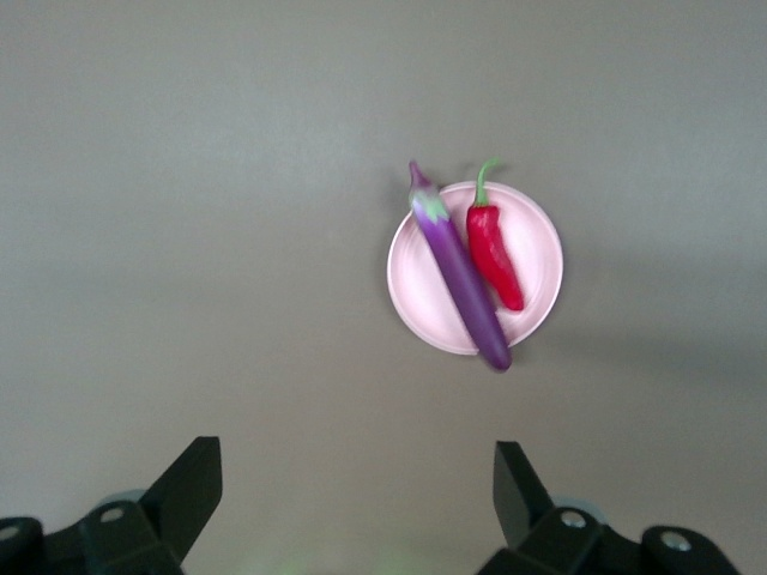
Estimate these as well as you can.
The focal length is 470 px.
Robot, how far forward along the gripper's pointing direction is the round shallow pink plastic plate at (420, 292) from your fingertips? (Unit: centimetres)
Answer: 40.9 centimetres
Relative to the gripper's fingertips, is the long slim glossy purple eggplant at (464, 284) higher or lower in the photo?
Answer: Higher
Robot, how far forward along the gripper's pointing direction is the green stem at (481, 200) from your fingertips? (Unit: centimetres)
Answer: 36.1 centimetres
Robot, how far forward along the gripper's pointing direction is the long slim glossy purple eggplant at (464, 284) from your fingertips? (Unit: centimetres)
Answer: 35.3 centimetres
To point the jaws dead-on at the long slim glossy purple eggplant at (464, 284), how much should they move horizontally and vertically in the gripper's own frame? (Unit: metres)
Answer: 0.095 metres to the right; 0.040 metres up
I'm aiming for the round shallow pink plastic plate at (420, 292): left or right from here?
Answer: Right
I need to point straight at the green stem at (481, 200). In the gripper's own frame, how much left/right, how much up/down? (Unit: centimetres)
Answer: 11.3 centimetres to the right; 13.3 centimetres up
